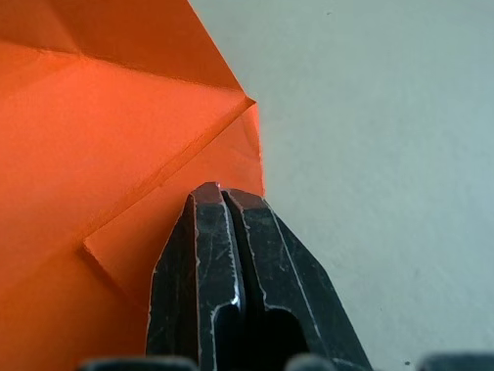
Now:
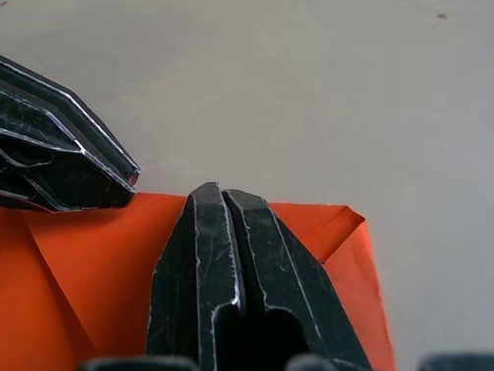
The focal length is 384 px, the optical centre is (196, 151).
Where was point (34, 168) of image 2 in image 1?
moved
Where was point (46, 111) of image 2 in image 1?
moved
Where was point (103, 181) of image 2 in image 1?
moved
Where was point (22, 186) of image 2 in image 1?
moved
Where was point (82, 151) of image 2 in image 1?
moved
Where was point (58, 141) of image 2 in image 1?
moved
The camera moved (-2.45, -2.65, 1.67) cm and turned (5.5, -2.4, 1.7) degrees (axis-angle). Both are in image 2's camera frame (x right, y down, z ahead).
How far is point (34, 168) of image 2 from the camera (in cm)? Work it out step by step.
Match in image 1: it moved, so can't triangulate
Depth by eye: about 8.9 cm
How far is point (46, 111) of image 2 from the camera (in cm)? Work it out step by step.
Match in image 1: it moved, so can't triangulate
Depth by eye: about 9.1 cm
